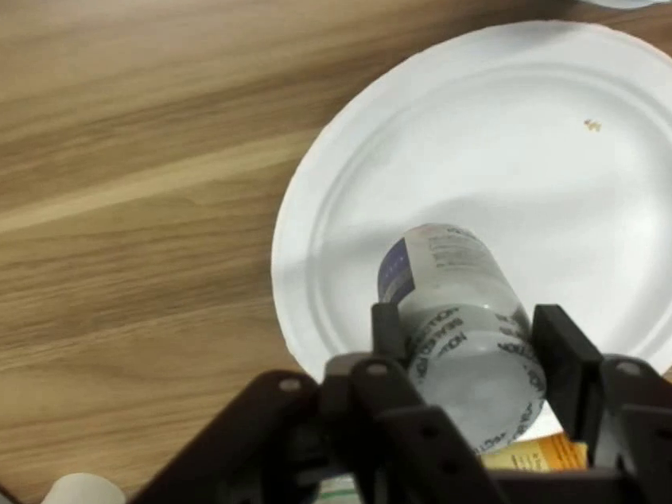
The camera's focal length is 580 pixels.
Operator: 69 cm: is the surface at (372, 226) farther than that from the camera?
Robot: No
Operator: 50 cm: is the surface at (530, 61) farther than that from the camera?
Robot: No
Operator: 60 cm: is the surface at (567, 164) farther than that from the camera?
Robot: No
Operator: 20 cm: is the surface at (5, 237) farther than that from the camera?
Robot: Yes
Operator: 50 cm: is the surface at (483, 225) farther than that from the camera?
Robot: No
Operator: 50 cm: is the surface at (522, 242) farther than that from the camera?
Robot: No
